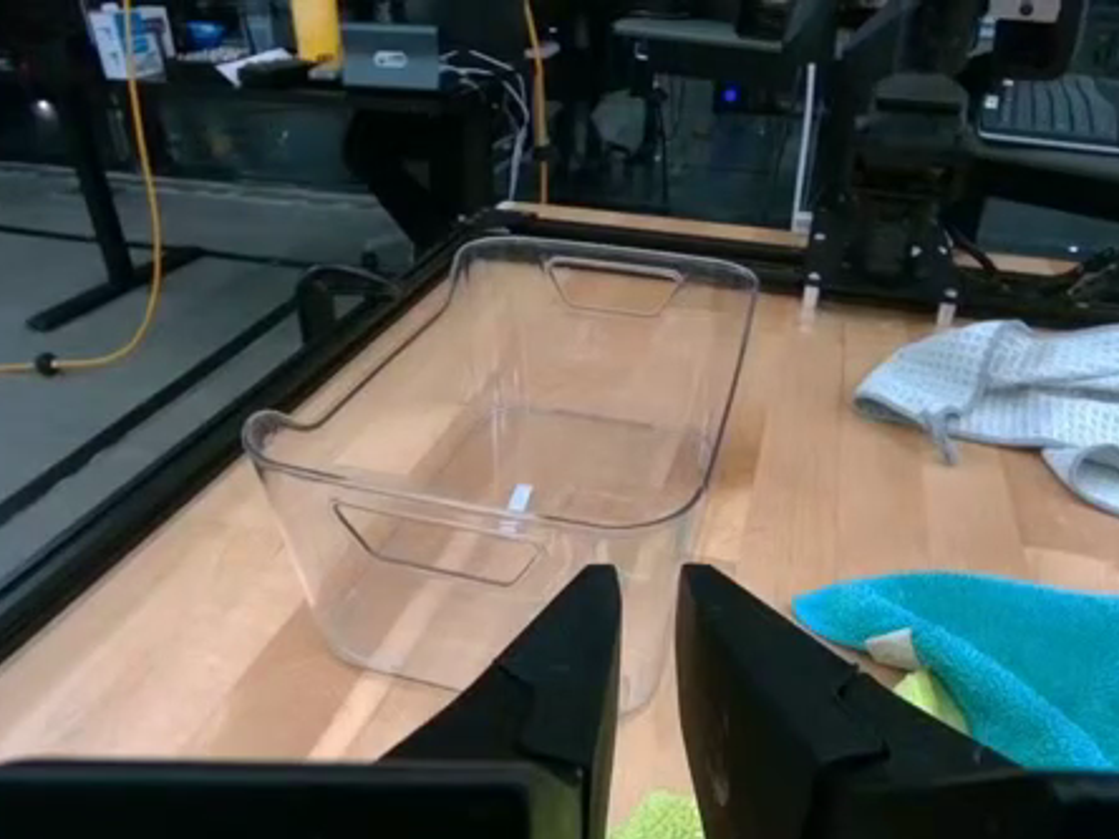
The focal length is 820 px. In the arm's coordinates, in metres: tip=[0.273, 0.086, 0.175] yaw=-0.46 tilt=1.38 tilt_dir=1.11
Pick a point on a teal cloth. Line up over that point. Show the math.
Teal cloth: at (1105, 681)
Spot straight below the gripper: below the picture
Offset right in the picture ≈ 0.207 m
Offset up in the picture ≈ 0.152 m
Picture right, in the arm's axes = (cos(yaw), sin(yaw)) = (cos(-0.46), sin(-0.46)) = (0.896, -0.444)
Picture up, in the arm's axes = (-sin(yaw), cos(yaw)) = (0.444, 0.896)
Move = offset right × picture right + offset up × picture up = 0.207 × (0.896, -0.444) + 0.152 × (0.444, 0.896) = (0.253, 0.044) m
Target = tip + move = (0.273, 0.086) + (0.253, 0.044) = (0.526, 0.130) m
Distance to move = √(0.253² + 0.044²) = 0.257 m
Lined up before moving (within 0.02 m)? 0.257 ≥ 0.02, so no
